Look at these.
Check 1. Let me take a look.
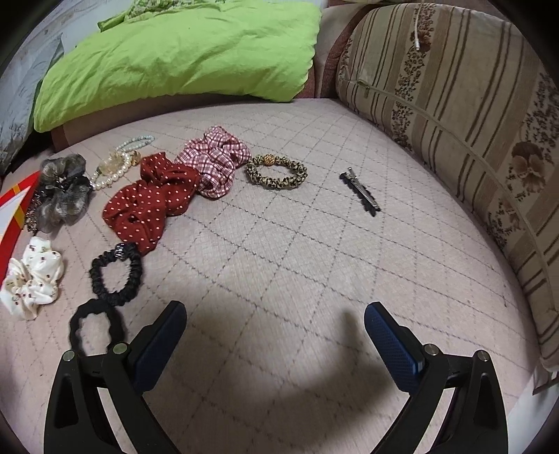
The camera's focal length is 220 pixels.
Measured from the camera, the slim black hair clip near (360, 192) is 0.20 m away.
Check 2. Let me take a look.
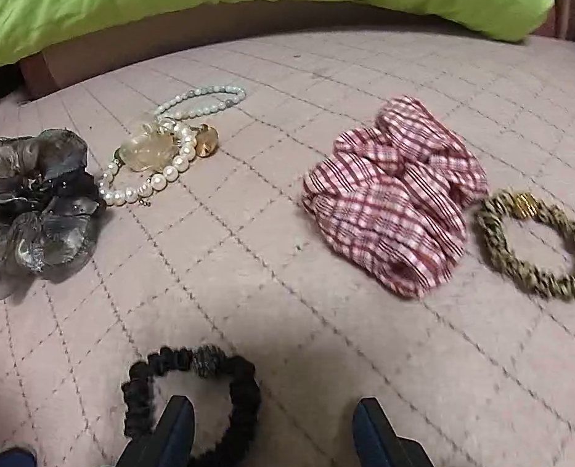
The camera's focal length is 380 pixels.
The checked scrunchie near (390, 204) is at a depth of 0.14 m.
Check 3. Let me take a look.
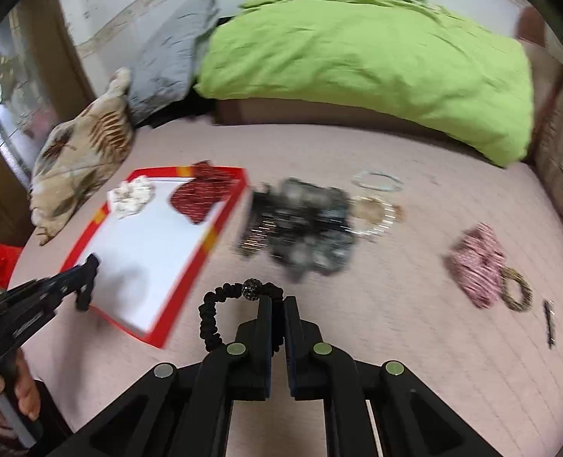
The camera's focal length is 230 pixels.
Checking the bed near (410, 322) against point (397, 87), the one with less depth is the bed near (410, 322).
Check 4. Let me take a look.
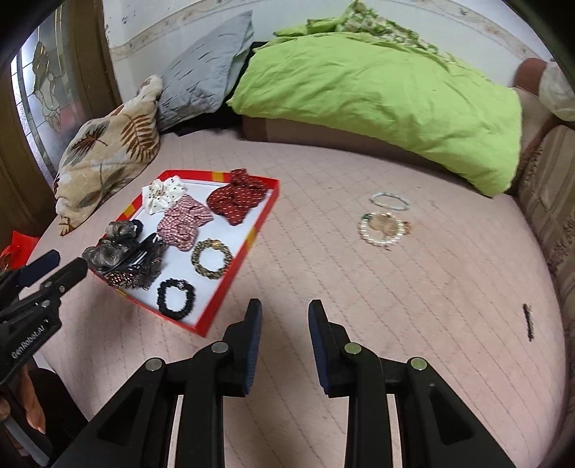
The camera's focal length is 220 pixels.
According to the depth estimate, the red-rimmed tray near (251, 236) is 0.29 m from the camera.
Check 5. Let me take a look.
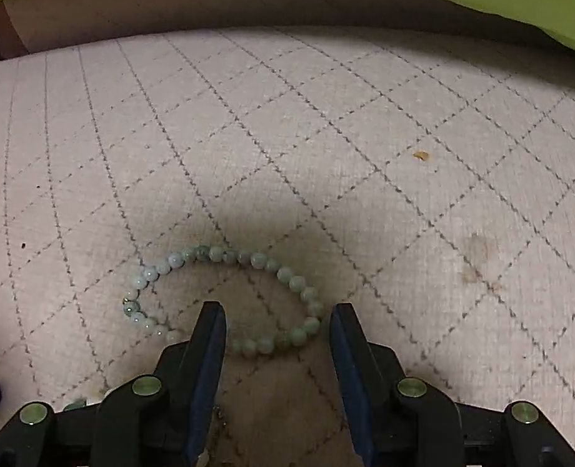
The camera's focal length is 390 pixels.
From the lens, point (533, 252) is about 0.13 m away.
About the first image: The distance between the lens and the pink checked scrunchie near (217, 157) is 0.19 m.
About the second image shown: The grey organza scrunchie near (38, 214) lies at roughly 0.18 m from the camera.
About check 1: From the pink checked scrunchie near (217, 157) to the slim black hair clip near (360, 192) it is 0.15 m.
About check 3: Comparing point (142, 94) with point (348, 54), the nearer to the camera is point (348, 54).
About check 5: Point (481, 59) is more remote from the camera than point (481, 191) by 0.05 m.
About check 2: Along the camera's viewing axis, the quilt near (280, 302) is 0.15 m out.
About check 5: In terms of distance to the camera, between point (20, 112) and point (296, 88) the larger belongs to point (20, 112).
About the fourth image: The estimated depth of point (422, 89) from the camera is 0.29 m.
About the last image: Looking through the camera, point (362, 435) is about 0.08 m away.
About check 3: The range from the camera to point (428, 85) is 0.27 m.
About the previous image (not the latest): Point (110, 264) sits 0.24 m from the camera.
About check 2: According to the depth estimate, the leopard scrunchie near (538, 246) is 0.15 m from the camera.
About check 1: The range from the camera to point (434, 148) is 0.24 m.
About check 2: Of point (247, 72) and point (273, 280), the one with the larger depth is point (247, 72).
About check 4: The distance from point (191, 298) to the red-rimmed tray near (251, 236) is 0.11 m.
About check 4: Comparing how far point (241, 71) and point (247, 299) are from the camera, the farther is point (241, 71).
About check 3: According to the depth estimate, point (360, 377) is 0.06 m from the camera.
